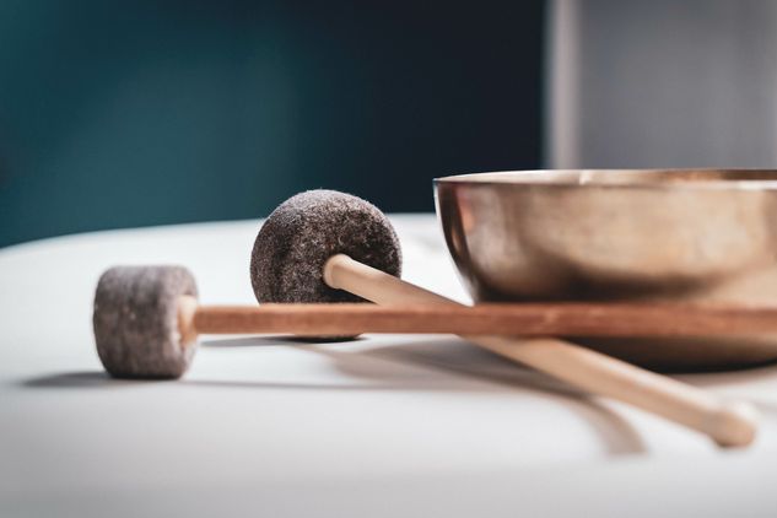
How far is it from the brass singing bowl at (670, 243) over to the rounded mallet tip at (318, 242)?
About 7.2 inches apart.

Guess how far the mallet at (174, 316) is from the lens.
22.3 inches.

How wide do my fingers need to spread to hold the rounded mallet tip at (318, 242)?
Close to 2.5 inches.

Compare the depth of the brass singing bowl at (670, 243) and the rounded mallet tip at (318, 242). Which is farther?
That's the rounded mallet tip.

